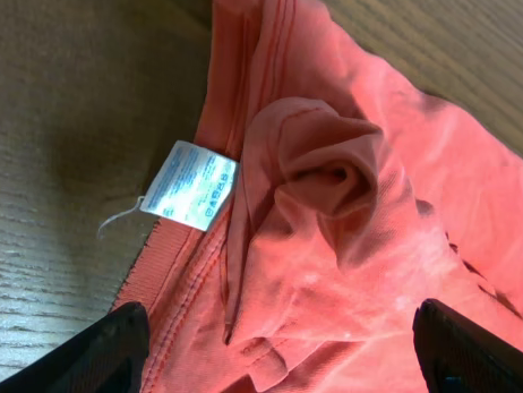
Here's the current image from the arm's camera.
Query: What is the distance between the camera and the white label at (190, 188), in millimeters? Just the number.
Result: 148
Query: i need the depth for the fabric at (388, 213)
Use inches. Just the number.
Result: 5.6
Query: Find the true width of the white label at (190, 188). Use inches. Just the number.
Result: 1.1
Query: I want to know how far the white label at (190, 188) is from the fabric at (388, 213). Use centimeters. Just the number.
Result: 7.9
